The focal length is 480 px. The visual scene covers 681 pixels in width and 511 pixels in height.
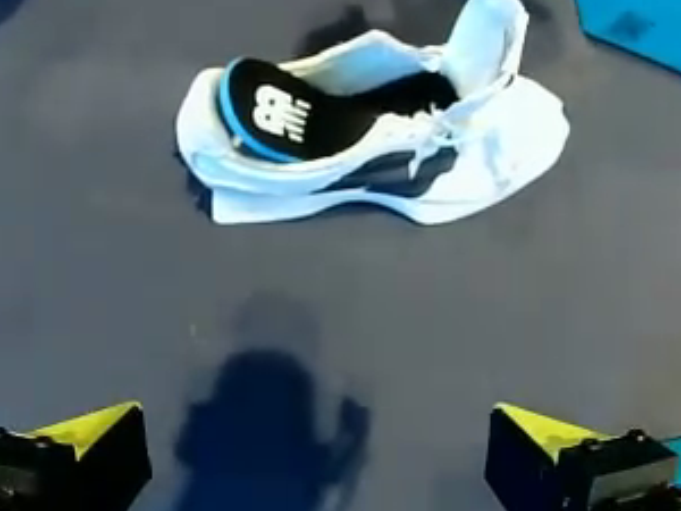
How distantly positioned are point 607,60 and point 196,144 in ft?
1.39

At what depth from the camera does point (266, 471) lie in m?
0.32

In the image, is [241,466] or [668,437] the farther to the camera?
[668,437]

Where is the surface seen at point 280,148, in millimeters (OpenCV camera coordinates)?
(-33, -60, 262)

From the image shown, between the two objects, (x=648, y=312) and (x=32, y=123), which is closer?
(x=32, y=123)

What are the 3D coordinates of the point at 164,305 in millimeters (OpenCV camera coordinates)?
(-127, 37, 329)

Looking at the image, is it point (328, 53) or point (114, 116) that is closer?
point (328, 53)

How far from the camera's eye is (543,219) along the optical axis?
37.7 cm

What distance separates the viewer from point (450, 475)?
33.4 cm

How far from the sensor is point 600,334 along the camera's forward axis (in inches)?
14.46

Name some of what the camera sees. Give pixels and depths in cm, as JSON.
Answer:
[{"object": "dark insole", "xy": [289, 105], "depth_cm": 27.5}]

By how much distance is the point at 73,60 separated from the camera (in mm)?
350

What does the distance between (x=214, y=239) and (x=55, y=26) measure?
26.7 cm

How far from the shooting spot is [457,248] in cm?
36.3

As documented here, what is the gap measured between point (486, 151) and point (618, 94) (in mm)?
229

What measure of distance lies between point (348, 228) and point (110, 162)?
195 mm

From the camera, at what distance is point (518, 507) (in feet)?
0.30

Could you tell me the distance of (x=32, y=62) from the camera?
1.130 feet
